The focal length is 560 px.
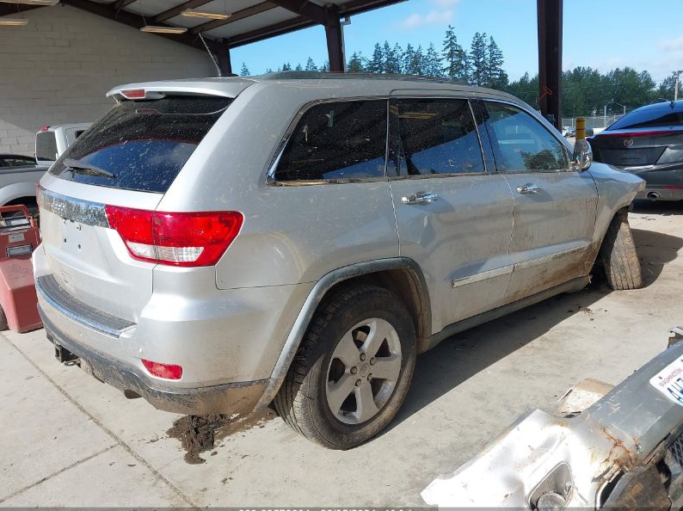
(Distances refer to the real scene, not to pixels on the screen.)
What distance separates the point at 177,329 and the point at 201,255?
0.31m

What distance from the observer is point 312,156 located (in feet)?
8.61

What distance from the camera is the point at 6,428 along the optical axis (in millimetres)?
3253

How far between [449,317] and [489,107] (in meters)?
1.46

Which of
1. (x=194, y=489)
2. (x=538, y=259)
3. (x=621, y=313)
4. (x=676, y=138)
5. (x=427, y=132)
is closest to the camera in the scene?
(x=194, y=489)

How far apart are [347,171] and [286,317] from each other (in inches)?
31.3

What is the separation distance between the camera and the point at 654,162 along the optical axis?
7.47 metres

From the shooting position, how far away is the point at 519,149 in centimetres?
386

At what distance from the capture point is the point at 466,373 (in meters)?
3.67

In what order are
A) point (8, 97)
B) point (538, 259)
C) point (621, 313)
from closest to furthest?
point (538, 259) → point (621, 313) → point (8, 97)

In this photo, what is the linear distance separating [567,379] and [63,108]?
1648cm

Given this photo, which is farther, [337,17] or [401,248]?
[337,17]

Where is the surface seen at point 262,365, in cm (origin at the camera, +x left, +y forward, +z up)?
(34, 243, -48)

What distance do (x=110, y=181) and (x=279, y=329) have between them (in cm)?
103

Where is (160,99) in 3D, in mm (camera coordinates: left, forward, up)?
(913, 2791, 787)

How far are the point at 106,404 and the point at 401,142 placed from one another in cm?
240

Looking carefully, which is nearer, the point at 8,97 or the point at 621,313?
the point at 621,313

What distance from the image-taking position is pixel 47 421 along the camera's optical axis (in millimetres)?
3304

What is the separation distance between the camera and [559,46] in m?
10.3

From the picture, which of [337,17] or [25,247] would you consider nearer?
[25,247]

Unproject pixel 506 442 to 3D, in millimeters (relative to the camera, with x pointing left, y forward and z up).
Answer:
(-606, 2061, -688)

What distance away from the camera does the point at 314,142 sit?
104 inches

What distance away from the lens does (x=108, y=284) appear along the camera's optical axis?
96.2 inches
